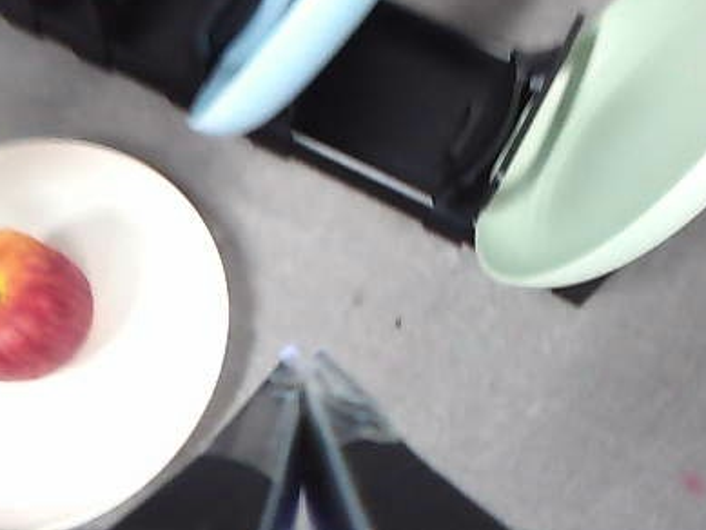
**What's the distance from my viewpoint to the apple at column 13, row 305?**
35.9 centimeters

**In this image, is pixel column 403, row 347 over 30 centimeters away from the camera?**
Yes

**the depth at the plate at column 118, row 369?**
41.9 centimeters

